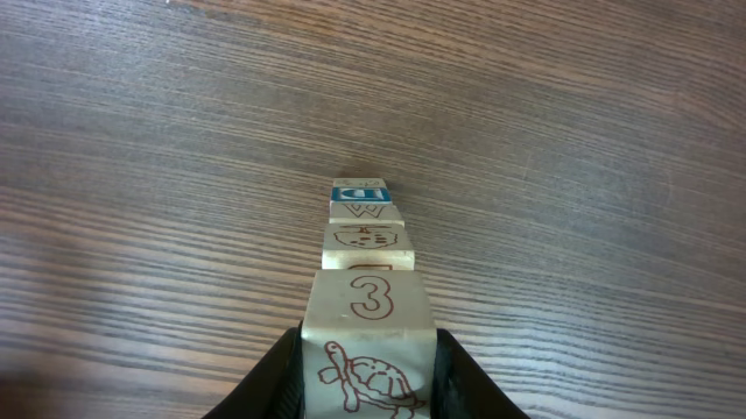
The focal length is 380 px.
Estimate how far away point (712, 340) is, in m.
0.29
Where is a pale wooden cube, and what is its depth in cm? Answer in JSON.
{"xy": [368, 333], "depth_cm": 8.5}
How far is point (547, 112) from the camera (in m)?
0.23
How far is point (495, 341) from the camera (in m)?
0.28
